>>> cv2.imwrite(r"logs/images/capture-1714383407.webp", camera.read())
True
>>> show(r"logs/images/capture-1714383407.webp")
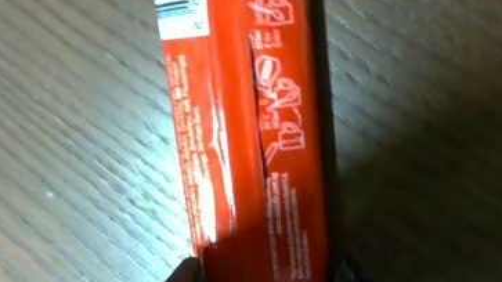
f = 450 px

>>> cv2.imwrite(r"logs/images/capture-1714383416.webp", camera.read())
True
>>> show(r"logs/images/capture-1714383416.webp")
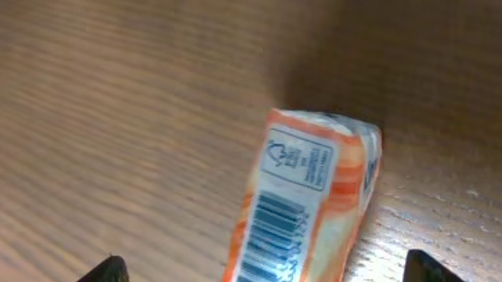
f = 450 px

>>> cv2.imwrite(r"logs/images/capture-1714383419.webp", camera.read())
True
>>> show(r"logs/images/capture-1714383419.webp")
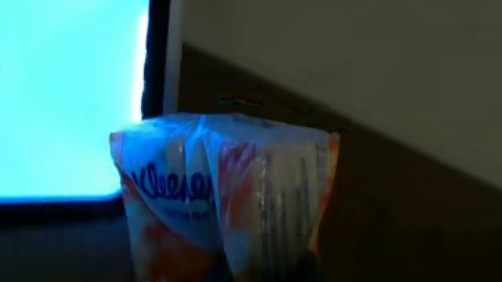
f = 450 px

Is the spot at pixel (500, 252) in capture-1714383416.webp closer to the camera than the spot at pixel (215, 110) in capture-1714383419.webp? Yes.
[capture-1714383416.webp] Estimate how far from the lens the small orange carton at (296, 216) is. 104 millimetres.
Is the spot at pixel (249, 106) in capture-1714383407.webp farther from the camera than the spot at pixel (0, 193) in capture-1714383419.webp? No.
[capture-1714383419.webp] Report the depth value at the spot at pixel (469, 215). 428 millimetres.
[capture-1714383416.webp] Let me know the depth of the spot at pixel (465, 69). 136 millimetres.
